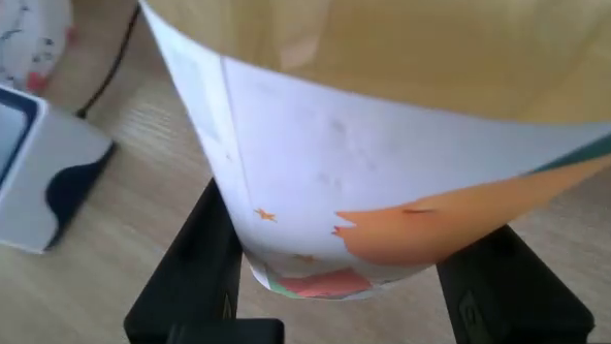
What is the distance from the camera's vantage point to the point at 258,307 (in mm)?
212

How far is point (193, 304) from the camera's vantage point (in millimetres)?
72

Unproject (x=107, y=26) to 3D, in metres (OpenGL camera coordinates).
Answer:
(-0.229, 0.168, -0.384)

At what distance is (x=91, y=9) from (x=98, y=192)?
264 millimetres

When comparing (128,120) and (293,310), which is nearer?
(293,310)

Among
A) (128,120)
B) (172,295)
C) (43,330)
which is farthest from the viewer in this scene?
(128,120)

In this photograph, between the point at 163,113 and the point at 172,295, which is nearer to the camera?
the point at 172,295

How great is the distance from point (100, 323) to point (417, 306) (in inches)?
8.47

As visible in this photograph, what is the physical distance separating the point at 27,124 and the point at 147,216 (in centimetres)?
10.6

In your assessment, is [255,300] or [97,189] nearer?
[255,300]

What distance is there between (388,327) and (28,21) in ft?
1.355

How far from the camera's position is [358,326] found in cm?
19.5

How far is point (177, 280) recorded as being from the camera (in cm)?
7.7

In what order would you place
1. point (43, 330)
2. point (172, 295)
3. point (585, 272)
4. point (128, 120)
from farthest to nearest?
point (128, 120) → point (43, 330) → point (585, 272) → point (172, 295)

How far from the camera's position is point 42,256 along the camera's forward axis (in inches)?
10.54

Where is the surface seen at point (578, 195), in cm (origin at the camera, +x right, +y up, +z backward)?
(16.0, -1.4, -19.7)

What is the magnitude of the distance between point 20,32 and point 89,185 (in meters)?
0.173

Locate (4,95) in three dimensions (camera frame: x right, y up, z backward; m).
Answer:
(-0.235, 0.060, -0.258)

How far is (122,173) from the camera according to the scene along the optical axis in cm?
28.4

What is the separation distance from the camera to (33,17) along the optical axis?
32.2 centimetres

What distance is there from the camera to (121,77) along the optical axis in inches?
13.25

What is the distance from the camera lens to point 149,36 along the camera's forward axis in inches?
13.87

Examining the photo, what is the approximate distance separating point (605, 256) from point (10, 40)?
0.485m
